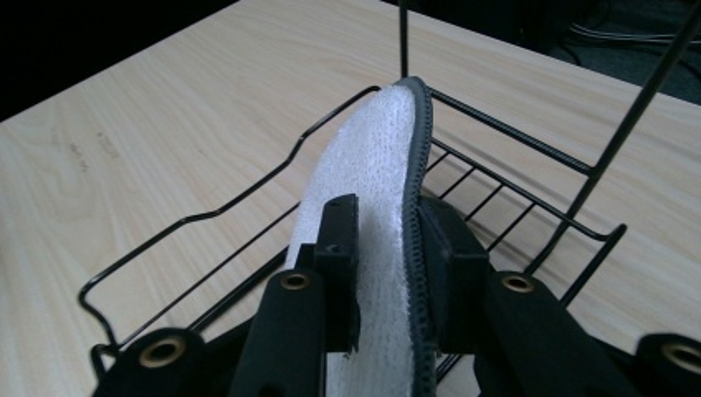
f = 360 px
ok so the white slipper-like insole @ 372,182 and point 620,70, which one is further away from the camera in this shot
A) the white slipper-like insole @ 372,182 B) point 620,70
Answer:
B)
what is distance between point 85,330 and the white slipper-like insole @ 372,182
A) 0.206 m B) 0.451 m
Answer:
A)
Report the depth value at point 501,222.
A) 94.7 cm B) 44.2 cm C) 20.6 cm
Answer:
C)
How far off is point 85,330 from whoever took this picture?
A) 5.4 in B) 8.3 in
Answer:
B)
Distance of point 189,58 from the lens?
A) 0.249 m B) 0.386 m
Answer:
B)
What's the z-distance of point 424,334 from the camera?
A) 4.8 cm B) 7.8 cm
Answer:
B)
